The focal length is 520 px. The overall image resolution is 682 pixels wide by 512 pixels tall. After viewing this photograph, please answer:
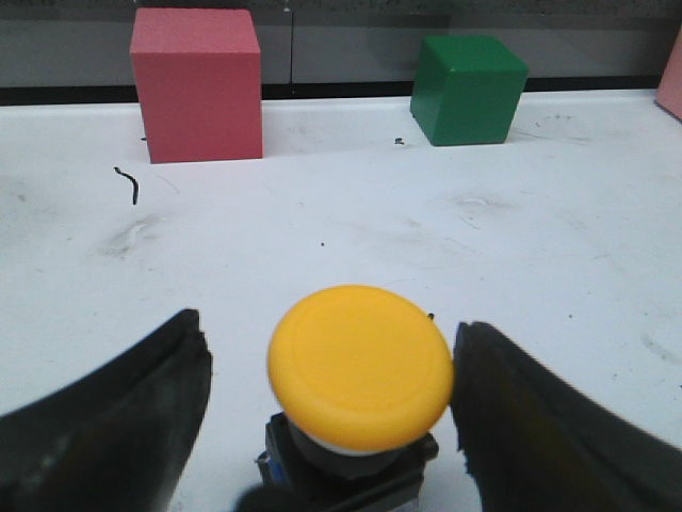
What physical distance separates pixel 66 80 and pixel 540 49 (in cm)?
31.1

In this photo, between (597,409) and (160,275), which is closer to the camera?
(597,409)

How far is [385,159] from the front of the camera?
30.3 centimetres

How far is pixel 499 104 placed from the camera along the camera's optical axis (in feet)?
1.005

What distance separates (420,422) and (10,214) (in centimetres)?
22.3

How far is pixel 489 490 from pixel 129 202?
0.700ft

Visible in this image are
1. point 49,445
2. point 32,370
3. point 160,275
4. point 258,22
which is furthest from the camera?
point 258,22

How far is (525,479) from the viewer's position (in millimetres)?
83

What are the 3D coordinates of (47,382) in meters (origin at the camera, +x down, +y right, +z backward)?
(0.050, -0.098, -0.176)

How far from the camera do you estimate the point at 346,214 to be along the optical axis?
0.261 m

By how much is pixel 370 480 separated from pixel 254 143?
203 millimetres

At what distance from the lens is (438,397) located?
9.8cm

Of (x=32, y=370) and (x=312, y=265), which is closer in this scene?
(x=32, y=370)

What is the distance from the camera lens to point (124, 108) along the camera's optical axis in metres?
0.319

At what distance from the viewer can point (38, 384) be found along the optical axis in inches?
6.90

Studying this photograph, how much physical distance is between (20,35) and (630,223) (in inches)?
13.66

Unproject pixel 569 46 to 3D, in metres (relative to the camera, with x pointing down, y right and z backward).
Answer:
(-0.131, 0.160, -0.371)

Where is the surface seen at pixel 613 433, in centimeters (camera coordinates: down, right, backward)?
(2.7, 3.7, -7.2)

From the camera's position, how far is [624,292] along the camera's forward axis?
235 mm

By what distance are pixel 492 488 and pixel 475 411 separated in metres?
0.013

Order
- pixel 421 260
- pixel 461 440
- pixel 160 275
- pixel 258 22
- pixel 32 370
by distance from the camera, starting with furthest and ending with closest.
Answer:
pixel 258 22, pixel 421 260, pixel 160 275, pixel 32 370, pixel 461 440

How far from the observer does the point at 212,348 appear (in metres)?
0.192

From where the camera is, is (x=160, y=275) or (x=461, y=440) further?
(x=160, y=275)
